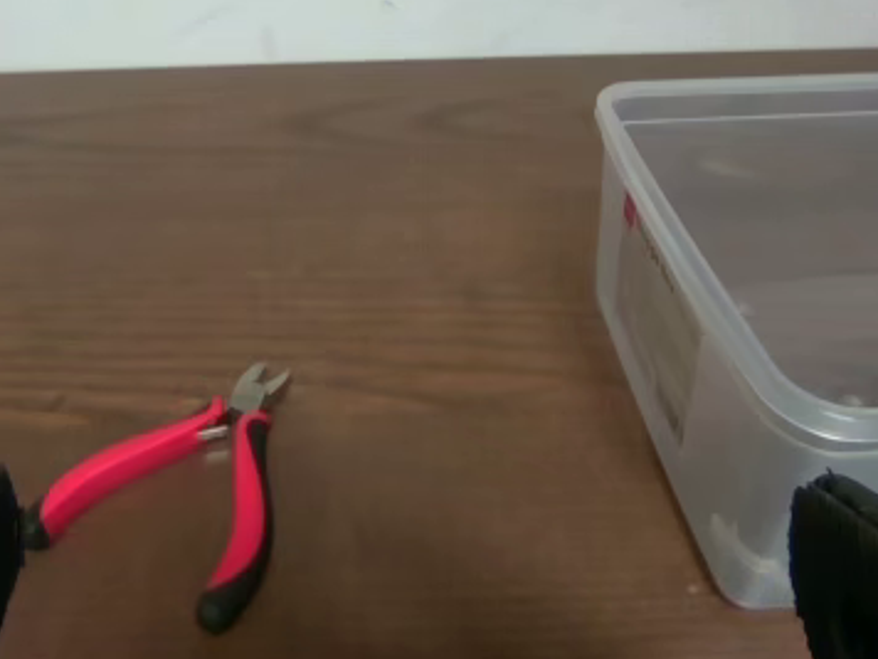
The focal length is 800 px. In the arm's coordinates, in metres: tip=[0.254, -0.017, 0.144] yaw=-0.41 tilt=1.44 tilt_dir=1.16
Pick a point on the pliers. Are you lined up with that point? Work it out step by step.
Pliers: pixel (237, 420)
Where the gripper would land if it went straight down: below the image
Gap right in the image ~ -0.066 m
Gap up in the image ~ 0.154 m
Image right, in the arm's axes = (cos(yaw), sin(yaw)) = (cos(-0.41), sin(-0.41)) = (0.917, -0.399)
Image up, in the arm's axes = (-sin(yaw), cos(yaw)) = (0.399, 0.917)
Move = gap right * image right + gap up * image up = -0.066 * (0.917, -0.399) + 0.154 * (0.399, 0.917) = (0.001, 0.168) m
Target = tip + move = (0.254, -0.017) + (0.001, 0.168) = (0.255, 0.151) m
Length of the move = sqrt(0.001**2 + 0.168**2) = 0.168 m
Lined up (within 0.02 m)? 0.168 >= 0.02, so no
